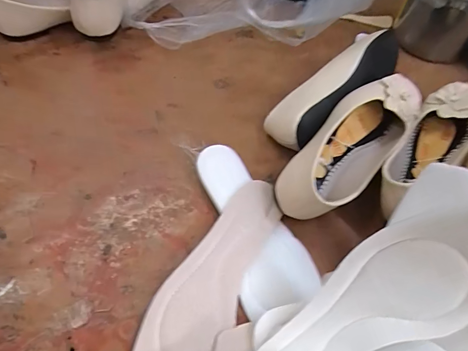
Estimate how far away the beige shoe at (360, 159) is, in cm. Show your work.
Edges: (405, 77), (289, 216)
Physical size parallel to the image plane ≈ 21.7 cm
Size in the image = √((405 - 289)² + (216 - 77)²) = 181 px
Focal length ≈ 340 px
Distance = focal length · physical size / size in the image = 340 · 21.7 / 181 = 40.8 cm
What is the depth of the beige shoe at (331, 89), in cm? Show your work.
Edges: (273, 139), (395, 38)
Physical size parallel to the image plane ≈ 21.9 cm
Size in the image = √((395 - 273)² + (139 - 38)²) = 158 px
Distance = focal length · physical size / size in the image = 340 · 21.9 / 158 = 47.1 cm
